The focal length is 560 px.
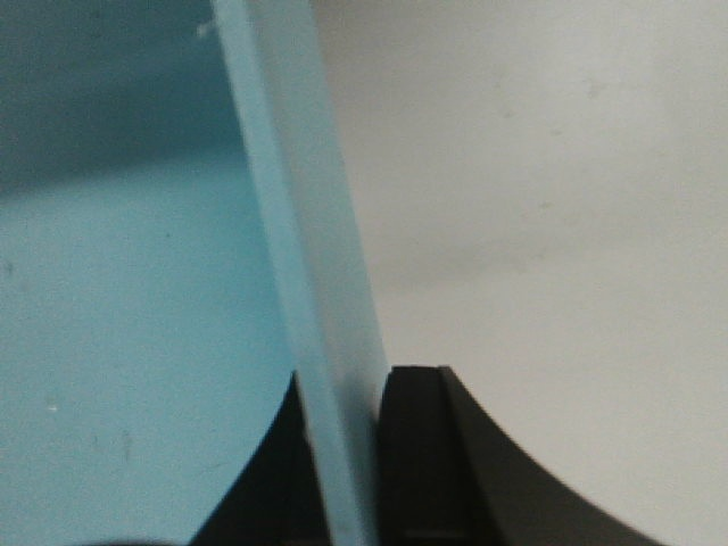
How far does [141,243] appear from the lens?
190mm

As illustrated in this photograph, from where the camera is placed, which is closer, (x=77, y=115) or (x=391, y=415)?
(x=391, y=415)

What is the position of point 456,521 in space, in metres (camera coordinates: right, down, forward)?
(0.012, 0.035, 0.074)

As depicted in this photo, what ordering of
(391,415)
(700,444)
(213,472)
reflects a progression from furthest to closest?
(700,444), (213,472), (391,415)

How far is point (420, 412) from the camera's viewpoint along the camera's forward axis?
9.9cm

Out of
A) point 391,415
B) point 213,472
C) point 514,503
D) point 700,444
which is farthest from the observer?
point 700,444

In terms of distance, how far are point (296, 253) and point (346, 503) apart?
3.3cm

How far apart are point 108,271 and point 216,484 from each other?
0.264 feet

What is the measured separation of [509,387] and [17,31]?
1.017 feet

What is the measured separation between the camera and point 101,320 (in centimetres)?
19.3

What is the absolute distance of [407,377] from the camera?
4.32 inches

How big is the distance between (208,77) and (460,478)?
161 mm

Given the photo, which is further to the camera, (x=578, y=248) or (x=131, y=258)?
(x=578, y=248)

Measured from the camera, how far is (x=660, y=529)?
344mm

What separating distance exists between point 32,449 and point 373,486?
0.174 m

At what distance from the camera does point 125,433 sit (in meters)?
0.192

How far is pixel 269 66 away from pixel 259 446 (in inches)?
2.26

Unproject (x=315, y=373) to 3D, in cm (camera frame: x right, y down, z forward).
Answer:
(-0.6, 1.6, 7.7)

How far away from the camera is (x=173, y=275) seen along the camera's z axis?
19.0cm

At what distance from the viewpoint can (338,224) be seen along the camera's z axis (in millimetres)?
147

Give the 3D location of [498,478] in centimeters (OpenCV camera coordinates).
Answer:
(1.8, 3.0, 7.7)

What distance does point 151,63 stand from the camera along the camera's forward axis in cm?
19.6

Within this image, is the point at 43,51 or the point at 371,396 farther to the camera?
the point at 43,51
